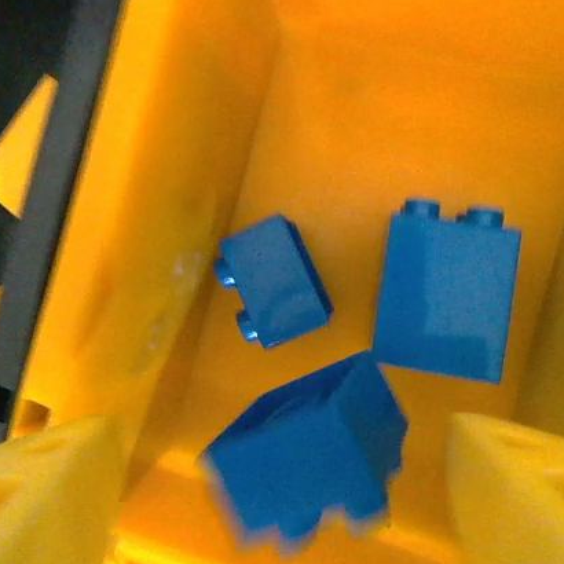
**Question:** how far in front of the tool tip is the yellow-orange bin @ (321, 66), along the approach
Answer in cm. No need to be exact. Leave out the unit.
**Answer:** 11

**Question:** Give me the in-plane correction for aiming the gripper at the yellow-orange bin @ (321, 66). Answer in cm. No need to be exact.
**Answer:** right 1, up 5

